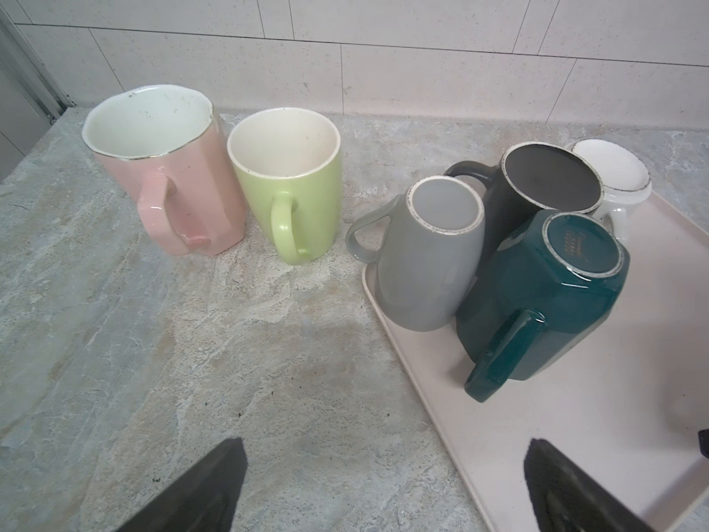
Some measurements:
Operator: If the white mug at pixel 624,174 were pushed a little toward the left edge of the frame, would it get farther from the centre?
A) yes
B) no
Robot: B) no
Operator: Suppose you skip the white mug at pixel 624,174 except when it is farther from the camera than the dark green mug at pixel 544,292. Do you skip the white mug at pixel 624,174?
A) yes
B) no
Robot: B) no
